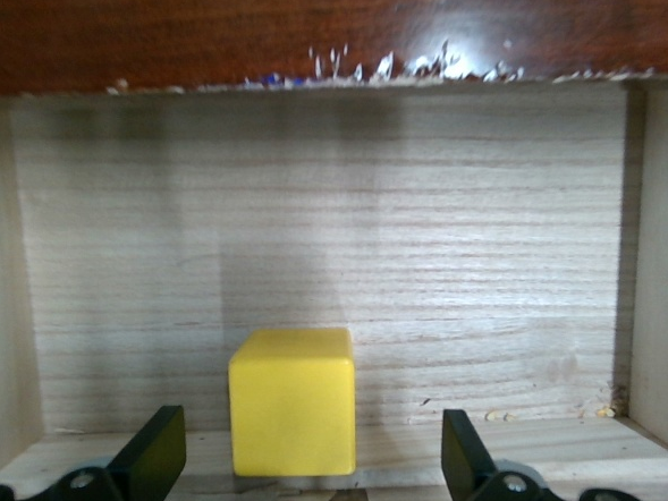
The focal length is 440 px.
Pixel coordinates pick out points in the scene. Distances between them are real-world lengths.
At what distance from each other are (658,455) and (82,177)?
0.964 ft

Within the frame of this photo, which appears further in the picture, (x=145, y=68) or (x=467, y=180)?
(x=467, y=180)

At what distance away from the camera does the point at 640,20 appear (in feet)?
0.399

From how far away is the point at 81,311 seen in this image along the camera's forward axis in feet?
0.711

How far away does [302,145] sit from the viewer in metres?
0.210

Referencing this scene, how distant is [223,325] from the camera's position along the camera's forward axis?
217 millimetres

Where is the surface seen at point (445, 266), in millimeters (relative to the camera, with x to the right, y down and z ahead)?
(55, 8, 214)

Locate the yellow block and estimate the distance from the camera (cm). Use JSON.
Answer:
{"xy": [293, 402], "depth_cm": 17.4}

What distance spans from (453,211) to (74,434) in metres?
0.219

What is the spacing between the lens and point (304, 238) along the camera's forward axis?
21.4 centimetres

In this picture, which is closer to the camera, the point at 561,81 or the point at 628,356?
the point at 561,81

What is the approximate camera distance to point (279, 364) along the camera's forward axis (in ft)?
0.570

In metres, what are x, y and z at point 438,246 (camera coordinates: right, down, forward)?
(0.051, -0.002, 0.213)

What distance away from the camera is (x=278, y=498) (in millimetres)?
180

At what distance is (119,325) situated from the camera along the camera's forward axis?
0.217 m

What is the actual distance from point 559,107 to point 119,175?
8.39 inches

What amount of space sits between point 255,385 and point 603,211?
0.601 feet

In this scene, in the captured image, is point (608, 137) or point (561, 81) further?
point (608, 137)
